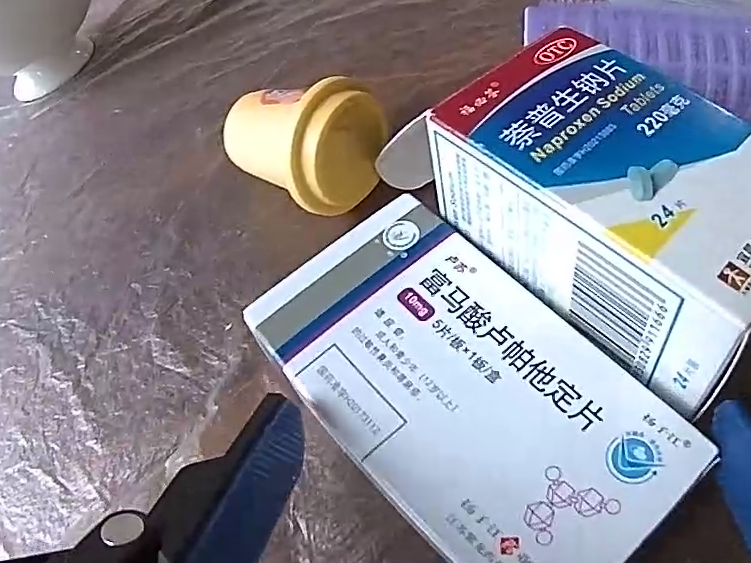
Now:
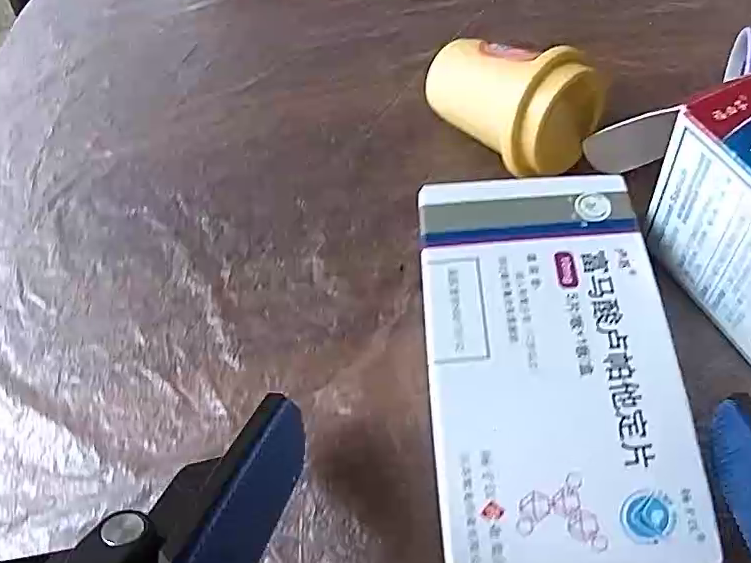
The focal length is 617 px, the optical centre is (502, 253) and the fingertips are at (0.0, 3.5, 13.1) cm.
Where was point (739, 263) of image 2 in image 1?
[526, 253]
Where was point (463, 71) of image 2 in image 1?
[249, 124]
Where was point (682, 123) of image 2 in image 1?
[431, 127]
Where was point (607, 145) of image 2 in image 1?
[394, 164]
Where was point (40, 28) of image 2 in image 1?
out of view
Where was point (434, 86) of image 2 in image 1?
[230, 144]
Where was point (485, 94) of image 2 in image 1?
[268, 142]
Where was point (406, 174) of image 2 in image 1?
[224, 238]
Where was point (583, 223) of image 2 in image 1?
[402, 254]
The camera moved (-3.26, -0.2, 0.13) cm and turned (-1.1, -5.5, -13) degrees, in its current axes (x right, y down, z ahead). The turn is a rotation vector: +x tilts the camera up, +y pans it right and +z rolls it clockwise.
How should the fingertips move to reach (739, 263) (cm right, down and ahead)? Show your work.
Match in image 1: (526, 253)
Lens distortion: too large to triangulate
Depth by eye ≈ 12.1 cm
Right of the camera ≈ 4.9 cm
Down from the camera ≈ 0.2 cm
Offset = (right, down, depth) − fingertips = (4.9, 0.2, 12.1) − (0.0, 3.5, 13.1) = (4.9, -3.3, -1.0) cm
If I closed now, would that point be between the fingertips? no
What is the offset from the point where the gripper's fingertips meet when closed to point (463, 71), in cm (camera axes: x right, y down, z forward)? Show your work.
Match in image 1: (249, 124)
Lens distortion: too large to triangulate
Depth by eye ≈ 15.0 cm
Right of the camera ≈ -1.0 cm
Down from the camera ≈ -4.6 cm
Offset = (right, down, depth) − fingertips = (-1.0, -4.6, 15.0) − (0.0, 3.5, 13.1) = (-1.0, -8.1, 1.9) cm
If I closed now, would that point be between the fingertips? no
